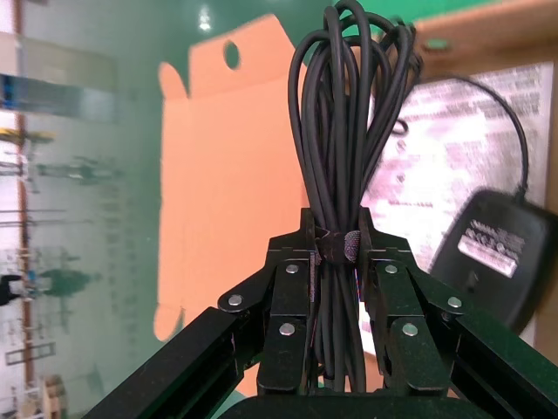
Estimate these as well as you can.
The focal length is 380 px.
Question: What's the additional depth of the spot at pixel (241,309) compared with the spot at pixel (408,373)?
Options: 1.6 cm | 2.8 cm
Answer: 2.8 cm

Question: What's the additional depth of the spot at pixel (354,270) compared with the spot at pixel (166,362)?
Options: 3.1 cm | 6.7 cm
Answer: 6.7 cm

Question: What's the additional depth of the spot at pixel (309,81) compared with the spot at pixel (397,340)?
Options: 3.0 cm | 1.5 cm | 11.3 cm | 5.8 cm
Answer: 5.8 cm

